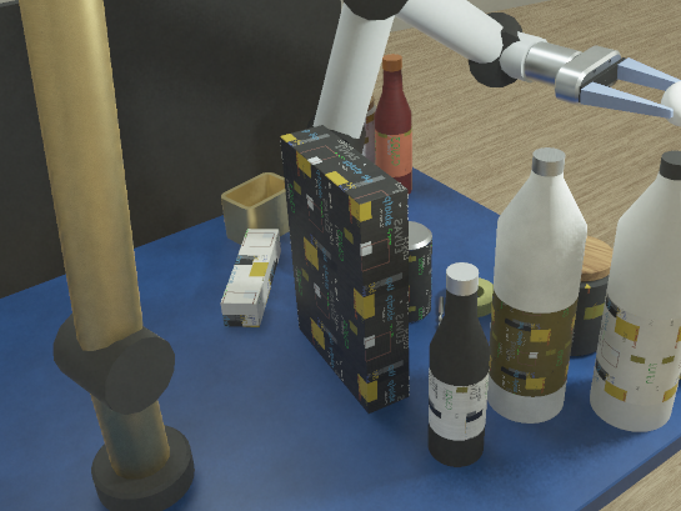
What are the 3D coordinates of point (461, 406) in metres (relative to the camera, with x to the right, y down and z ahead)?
(0.121, 0.151, 0.808)

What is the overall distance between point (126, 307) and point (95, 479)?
217mm

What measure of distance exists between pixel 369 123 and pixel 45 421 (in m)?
0.671

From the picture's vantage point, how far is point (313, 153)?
0.870 metres

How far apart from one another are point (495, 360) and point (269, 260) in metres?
0.379

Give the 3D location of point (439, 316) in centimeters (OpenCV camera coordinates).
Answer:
(13.0, 8.0, 106.2)

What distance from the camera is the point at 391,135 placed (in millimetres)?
1276

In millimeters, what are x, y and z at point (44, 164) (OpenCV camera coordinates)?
(-462, -142, 1257)

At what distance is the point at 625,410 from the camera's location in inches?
34.41

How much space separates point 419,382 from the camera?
0.967 meters

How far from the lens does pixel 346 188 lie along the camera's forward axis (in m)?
0.801

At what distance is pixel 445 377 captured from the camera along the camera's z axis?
0.793m

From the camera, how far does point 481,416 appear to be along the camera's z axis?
0.829 meters

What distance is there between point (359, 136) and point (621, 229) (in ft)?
1.284

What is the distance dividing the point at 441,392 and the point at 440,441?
0.226 ft

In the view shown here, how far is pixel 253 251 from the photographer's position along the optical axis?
1.151 metres

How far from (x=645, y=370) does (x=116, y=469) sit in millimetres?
550

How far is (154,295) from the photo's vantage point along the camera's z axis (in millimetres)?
1143
